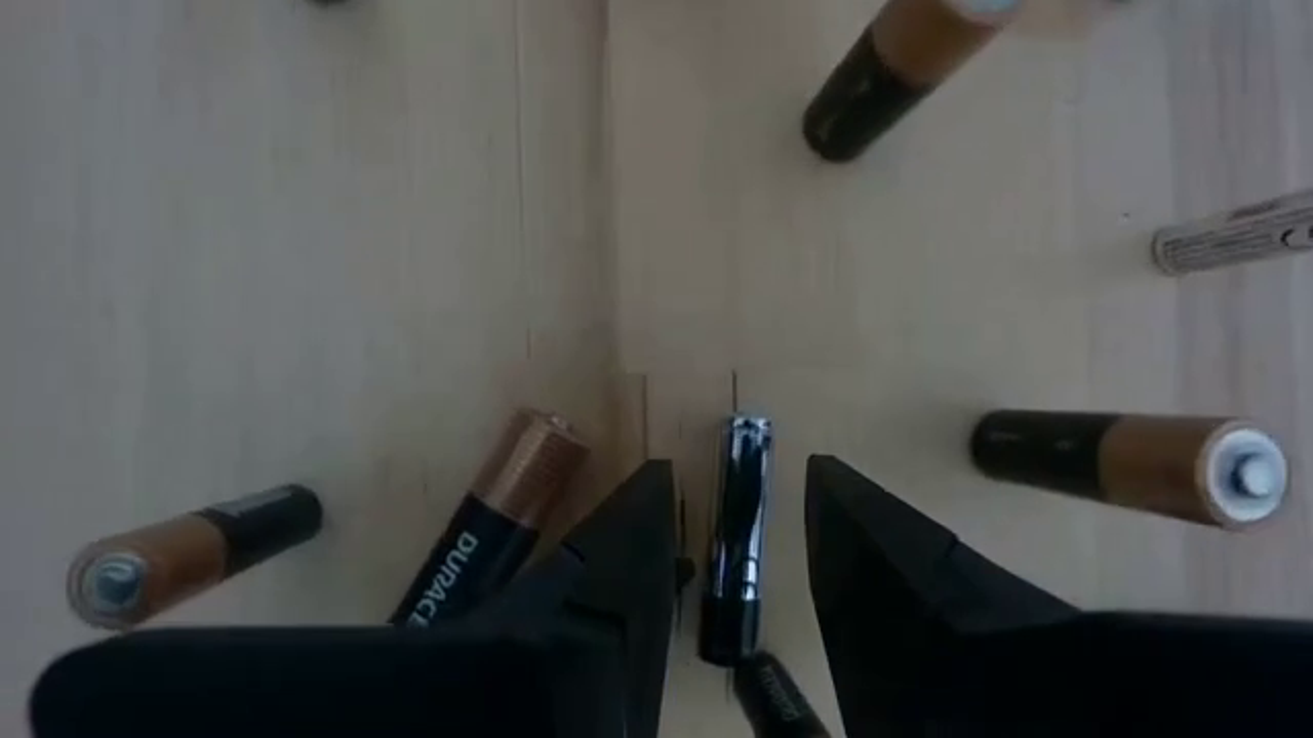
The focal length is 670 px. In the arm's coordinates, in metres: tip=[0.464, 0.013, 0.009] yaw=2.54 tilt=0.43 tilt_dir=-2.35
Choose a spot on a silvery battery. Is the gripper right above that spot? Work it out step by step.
Silvery battery: pixel (1260, 232)
Spot straight below the gripper: (719, 482)
Offset right in the image ~ 0.092 m
Offset up in the image ~ 0.043 m
Image right, in the arm's axes = (cos(yaw), sin(yaw)) = (cos(2.54), sin(2.54)) = (-0.824, 0.566)
Image up, in the arm's axes = (-sin(yaw), cos(yaw)) = (-0.566, -0.824)
Move = offset right * image right + offset up * image up = 0.092 * (-0.824, 0.566) + 0.043 * (-0.566, -0.824) = (-0.100, 0.017) m
Target = tip + move = (0.464, 0.013) + (-0.100, 0.017) = (0.364, 0.030) m
Distance to move = sqrt((-0.100)**2 + 0.017**2) = 0.101 m
Lined up (within 0.02 m)? 0.101 >= 0.02, so no
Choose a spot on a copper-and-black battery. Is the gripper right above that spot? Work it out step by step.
Copper-and-black battery: pixel (148, 566)
Spot straight below the gripper: (719, 482)
Offset right in the image ~ -0.071 m
Offset up in the image ~ -0.005 m
Image right, in the arm's axes = (cos(yaw), sin(yaw)) = (cos(2.54), sin(2.54)) = (-0.824, 0.566)
Image up, in the arm's axes = (-sin(yaw), cos(yaw)) = (-0.566, -0.824)
Move = offset right * image right + offset up * image up = -0.071 * (-0.824, 0.566) + (-0.005) * (-0.566, -0.824) = (0.061, -0.036) m
Target = tip + move = (0.464, 0.013) + (0.061, -0.036) = (0.525, -0.023) m
Distance to move = sqrt(0.061**2 + (-0.036)**2) = 0.071 m
Lined up (within 0.02 m)? 0.071 >= 0.02, so no
